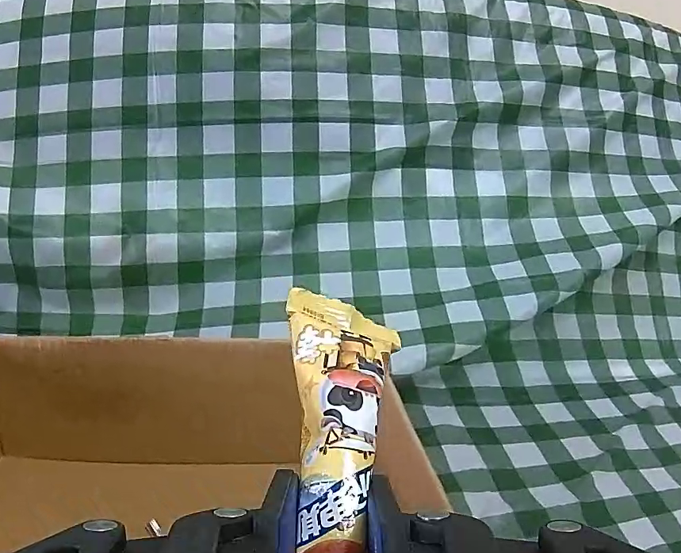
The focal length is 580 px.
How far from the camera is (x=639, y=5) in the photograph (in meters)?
0.781

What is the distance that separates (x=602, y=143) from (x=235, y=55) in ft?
1.484

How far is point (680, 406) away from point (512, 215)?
0.953ft

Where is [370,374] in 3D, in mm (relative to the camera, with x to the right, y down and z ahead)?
(8, 24, 146)

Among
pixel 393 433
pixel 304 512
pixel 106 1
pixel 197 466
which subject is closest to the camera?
pixel 304 512

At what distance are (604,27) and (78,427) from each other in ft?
2.533

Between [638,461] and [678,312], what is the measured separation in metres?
0.298

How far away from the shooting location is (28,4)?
1.853 feet

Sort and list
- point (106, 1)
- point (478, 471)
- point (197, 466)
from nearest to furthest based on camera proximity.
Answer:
point (197, 466)
point (478, 471)
point (106, 1)

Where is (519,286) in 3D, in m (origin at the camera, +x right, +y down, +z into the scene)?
(0.183, 0.008, 0.590)

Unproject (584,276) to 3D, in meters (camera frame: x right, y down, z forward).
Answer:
(0.257, -0.004, 0.590)

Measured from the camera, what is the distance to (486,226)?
0.653 metres

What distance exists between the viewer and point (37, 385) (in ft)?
1.207

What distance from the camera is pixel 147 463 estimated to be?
0.404 metres

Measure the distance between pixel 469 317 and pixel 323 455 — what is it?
457mm

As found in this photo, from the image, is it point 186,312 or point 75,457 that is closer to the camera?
point 75,457

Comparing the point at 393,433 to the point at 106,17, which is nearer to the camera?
the point at 393,433

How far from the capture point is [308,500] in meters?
0.117

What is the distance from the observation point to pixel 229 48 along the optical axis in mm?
608

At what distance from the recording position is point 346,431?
13.1cm

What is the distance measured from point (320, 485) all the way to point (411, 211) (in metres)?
0.552

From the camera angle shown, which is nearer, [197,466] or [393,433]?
[393,433]

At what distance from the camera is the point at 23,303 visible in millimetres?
588
